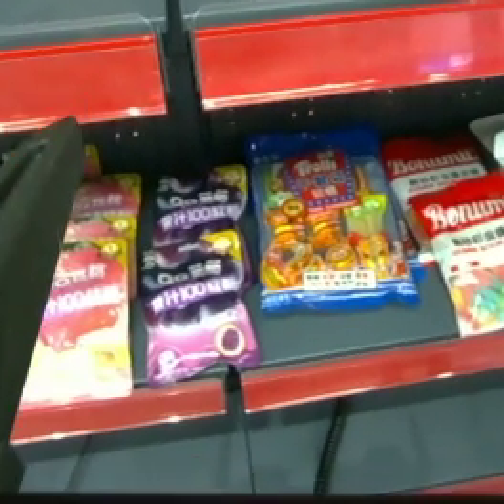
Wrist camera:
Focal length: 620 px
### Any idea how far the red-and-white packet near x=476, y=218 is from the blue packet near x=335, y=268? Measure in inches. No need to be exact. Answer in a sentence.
The segment joining the red-and-white packet near x=476, y=218 and the blue packet near x=335, y=268 has a length of 7 inches.

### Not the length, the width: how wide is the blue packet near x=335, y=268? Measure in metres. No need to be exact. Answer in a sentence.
The blue packet near x=335, y=268 is roughly 0.16 metres across.

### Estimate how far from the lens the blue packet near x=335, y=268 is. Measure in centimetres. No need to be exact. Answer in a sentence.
Seen from the camera, the blue packet near x=335, y=268 lies at a depth of 64 centimetres.

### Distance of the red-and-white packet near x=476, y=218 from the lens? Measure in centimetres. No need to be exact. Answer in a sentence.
The distance from the camera to the red-and-white packet near x=476, y=218 is 67 centimetres.

